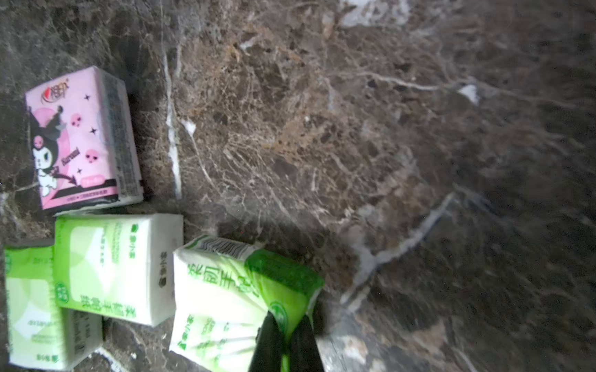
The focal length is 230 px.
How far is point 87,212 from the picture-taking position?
0.447 ft

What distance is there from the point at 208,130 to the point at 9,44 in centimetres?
20.5

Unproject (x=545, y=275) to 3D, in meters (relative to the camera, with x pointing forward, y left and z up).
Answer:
(0.099, -0.098, -0.033)

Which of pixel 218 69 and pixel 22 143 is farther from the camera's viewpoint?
pixel 22 143

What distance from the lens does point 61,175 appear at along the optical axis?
0.406ft

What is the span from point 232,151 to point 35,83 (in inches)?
7.22

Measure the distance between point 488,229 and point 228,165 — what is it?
0.414ft

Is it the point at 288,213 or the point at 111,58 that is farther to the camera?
the point at 111,58

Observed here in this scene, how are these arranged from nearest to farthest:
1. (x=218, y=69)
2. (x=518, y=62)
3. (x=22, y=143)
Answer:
(x=518, y=62) < (x=218, y=69) < (x=22, y=143)

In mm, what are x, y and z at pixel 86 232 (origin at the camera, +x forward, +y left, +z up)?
(121, 118, -24)

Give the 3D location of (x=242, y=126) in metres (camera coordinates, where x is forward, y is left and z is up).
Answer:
(0.129, 0.031, 0.031)

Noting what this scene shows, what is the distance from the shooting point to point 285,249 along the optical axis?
0.123m

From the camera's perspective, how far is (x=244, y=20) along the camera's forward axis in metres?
0.127

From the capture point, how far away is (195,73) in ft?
0.444

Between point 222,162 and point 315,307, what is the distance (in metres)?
0.089

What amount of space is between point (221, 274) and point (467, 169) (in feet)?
0.376

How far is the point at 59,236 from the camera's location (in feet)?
0.413

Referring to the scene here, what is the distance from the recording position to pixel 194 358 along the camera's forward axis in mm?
104

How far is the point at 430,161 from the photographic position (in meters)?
0.108

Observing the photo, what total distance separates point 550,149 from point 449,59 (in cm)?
5.1

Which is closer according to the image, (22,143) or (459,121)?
(459,121)

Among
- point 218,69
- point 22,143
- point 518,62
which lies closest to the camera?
point 518,62

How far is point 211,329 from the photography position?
102mm
